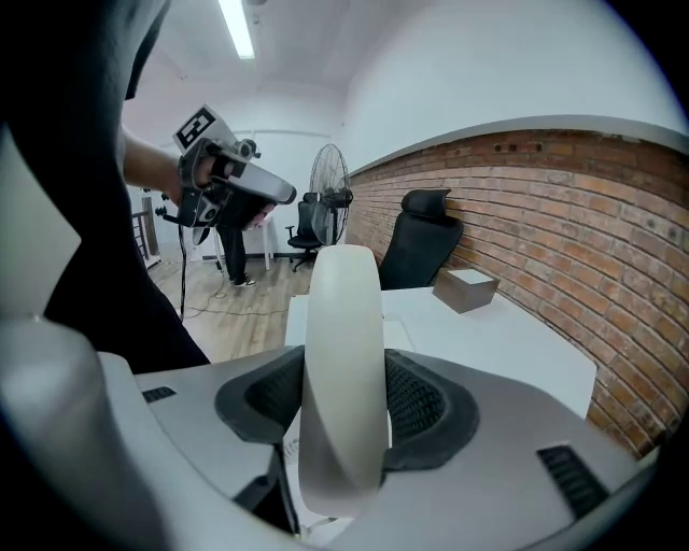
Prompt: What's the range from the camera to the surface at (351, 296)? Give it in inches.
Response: 4.0

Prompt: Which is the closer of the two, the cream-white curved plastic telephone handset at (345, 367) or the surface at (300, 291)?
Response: cream-white curved plastic telephone handset at (345, 367)

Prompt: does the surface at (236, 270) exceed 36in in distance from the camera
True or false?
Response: true

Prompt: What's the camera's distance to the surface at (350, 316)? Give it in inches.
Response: 3.8

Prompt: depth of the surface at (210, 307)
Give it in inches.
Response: 56.5

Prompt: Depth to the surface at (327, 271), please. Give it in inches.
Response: 4.3

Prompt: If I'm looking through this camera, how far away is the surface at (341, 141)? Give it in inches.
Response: 92.9

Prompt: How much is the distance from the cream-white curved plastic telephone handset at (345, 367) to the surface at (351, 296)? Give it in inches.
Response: 1.7

